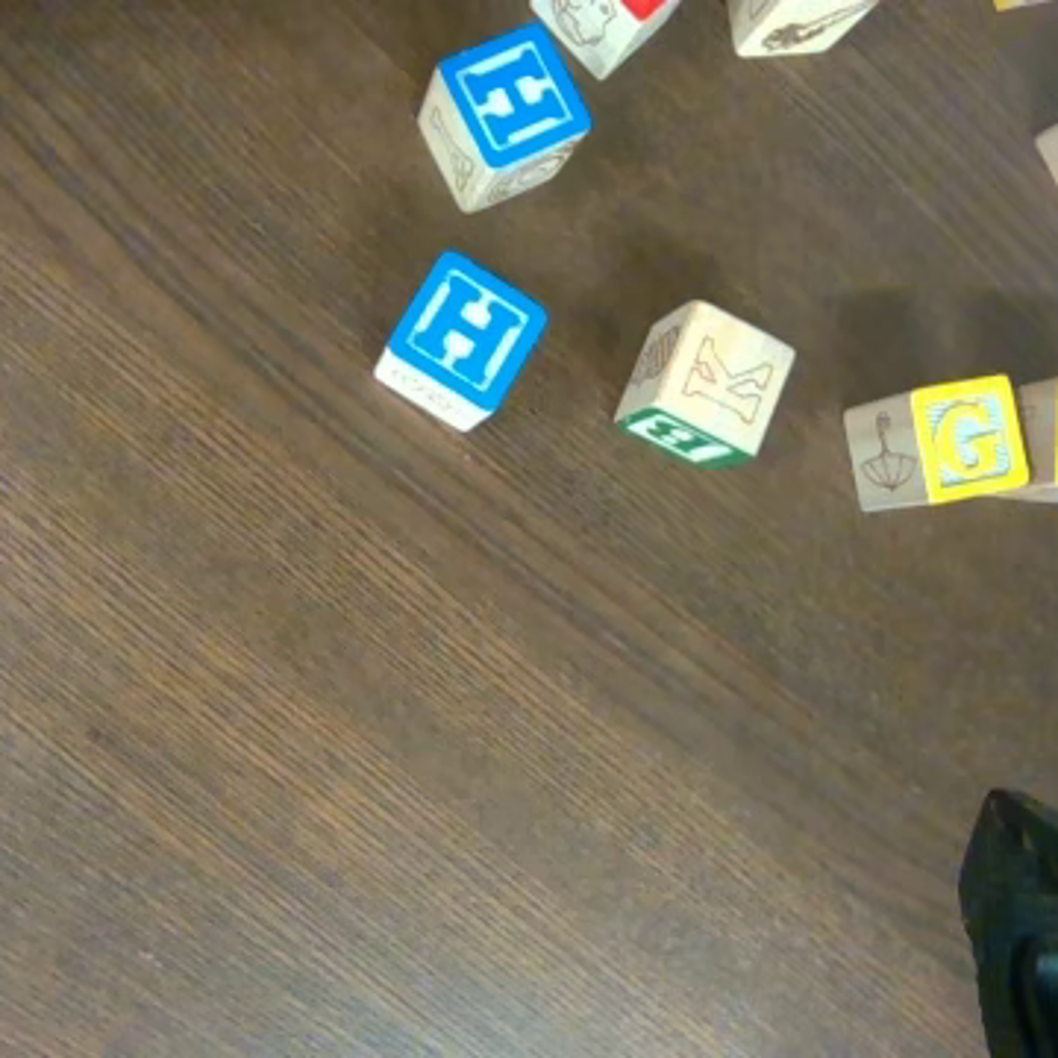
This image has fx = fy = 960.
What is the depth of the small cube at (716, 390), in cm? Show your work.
Real size ≈ 3.6 cm
Endpoints: (641, 359), (771, 413)
Size in the image = √((771 - 641)² + (413 - 359)²) = 141 px
Depth = focal length · real size / size in the image = 960 · 3.6 / 141 = 24.5 cm
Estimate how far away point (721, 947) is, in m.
0.262
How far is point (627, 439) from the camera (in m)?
0.265
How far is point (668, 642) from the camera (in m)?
0.264
